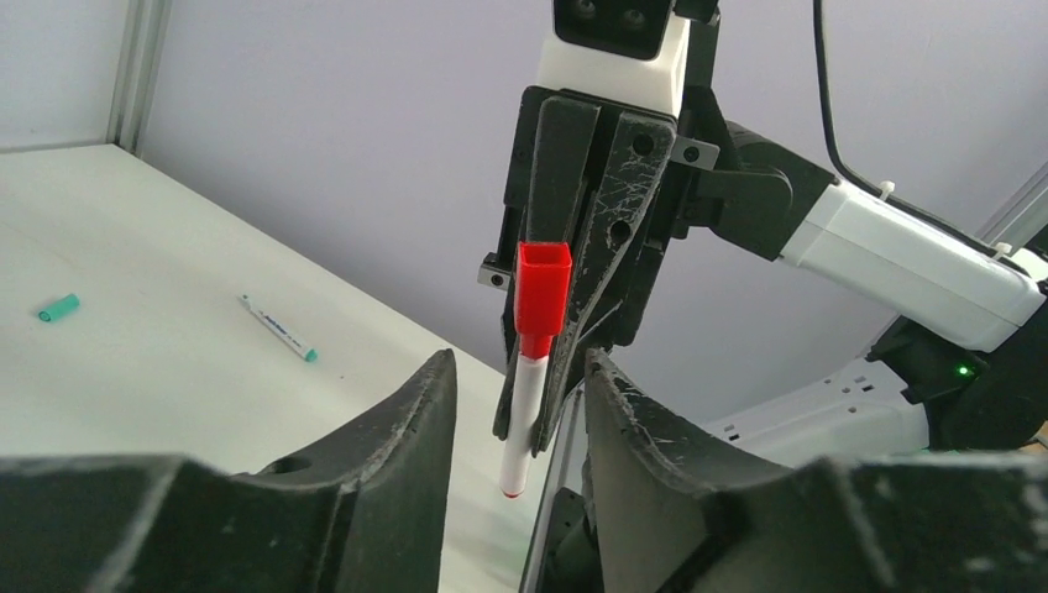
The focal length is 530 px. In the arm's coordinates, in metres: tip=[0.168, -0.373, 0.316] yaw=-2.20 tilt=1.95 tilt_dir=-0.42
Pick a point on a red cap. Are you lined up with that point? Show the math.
Red cap: at (544, 258)
Where the gripper would land, going straight down: (521, 361)
Error right in the picture ≈ -0.006 m (as if seen from straight overhead; perspective puts the point's pixel right of the landing spot)
Error up in the picture ≈ 0.010 m
Picture right, in the arm's axes = (cos(yaw), sin(yaw)) = (cos(-2.20), sin(-2.20)) = (-0.589, -0.808)
Picture up, in the arm's axes = (-sin(yaw), cos(yaw)) = (0.808, -0.589)
Move = error right × picture right + error up × picture up = -0.006 × (-0.589, -0.808) + 0.010 × (0.808, -0.589) = (0.012, -0.001) m
Goal = tip + move = (0.168, -0.373) + (0.012, -0.001) = (0.180, -0.374) m
Distance to move = √(0.012² + (-0.001)²) = 0.012 m
Lined up (within 0.02 m)? 0.012 < 0.02, so yes
